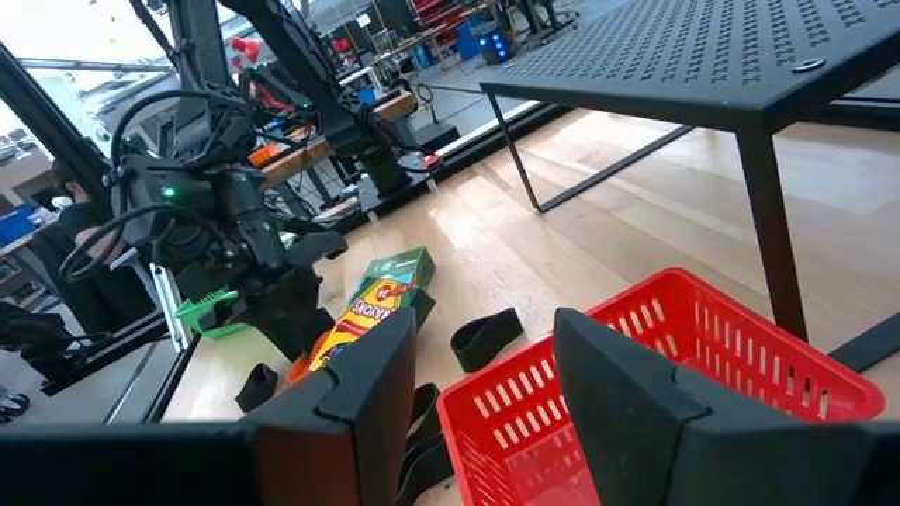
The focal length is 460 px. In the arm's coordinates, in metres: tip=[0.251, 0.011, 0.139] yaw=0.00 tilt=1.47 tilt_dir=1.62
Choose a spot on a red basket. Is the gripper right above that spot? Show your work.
Red basket: at (513, 447)
Where the gripper would land: below the picture
Offset right in the picture ~ -0.043 m
Offset up in the picture ~ 0.092 m
Picture right, in the arm's axes = (cos(yaw), sin(yaw)) = (cos(0.00), sin(0.00)) = (1.000, 0.000)
Picture up, in the arm's axes = (-sin(yaw), cos(yaw)) = (0.000, 1.000)
Move = offset right * picture right + offset up * picture up = -0.043 * (1.000, 0.000) + 0.092 * (0.000, 1.000) = (-0.043, 0.092) m
Goal = tip + move = (0.251, 0.011) + (-0.043, 0.092) = (0.208, 0.103) m
Length of the move = sqrt((-0.043)**2 + 0.092**2) = 0.102 m
Lined up (within 0.02 m)? 0.102 >= 0.02, so no
